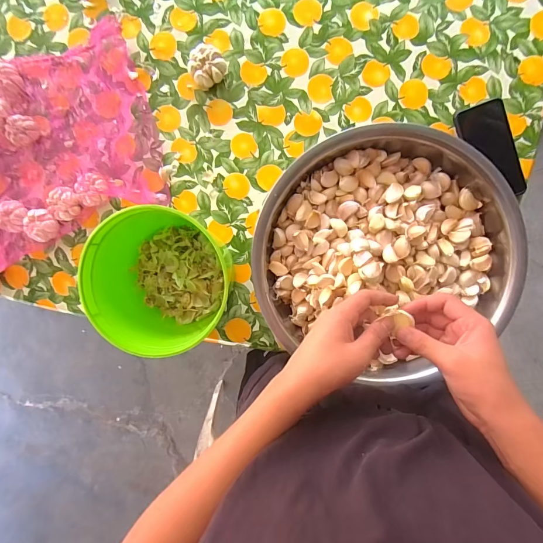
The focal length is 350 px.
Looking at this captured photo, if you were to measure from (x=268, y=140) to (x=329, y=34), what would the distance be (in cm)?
20.1

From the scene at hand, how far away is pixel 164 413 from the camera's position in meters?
1.41

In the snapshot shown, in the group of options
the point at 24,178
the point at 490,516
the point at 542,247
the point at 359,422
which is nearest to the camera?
the point at 490,516

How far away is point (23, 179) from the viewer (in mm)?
646

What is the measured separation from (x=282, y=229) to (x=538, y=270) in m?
1.17

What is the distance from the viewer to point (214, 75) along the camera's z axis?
23.22 inches

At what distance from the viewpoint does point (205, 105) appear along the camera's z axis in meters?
0.62

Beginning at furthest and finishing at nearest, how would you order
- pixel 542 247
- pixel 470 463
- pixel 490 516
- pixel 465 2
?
pixel 542 247 → pixel 465 2 → pixel 470 463 → pixel 490 516

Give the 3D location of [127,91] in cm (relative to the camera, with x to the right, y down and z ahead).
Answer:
(-25.6, -32.0, 62.2)

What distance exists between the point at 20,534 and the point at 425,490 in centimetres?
192.7

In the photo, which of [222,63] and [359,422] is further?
[222,63]

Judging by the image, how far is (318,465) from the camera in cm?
31.4

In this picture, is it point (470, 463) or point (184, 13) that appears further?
point (184, 13)

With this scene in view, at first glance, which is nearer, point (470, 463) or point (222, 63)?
point (470, 463)

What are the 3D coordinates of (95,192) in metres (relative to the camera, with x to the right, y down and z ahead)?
(-0.304, -0.136, 0.605)

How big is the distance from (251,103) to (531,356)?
1.33 meters

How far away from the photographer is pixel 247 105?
2.022 ft

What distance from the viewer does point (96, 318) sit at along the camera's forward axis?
50.8 centimetres

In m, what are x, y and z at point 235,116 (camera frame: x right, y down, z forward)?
(-0.064, -0.275, 0.619)

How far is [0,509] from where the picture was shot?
148.0cm

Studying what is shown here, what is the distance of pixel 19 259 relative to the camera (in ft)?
2.18

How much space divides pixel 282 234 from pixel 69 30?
0.56 meters

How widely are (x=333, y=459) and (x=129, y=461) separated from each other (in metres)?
1.42
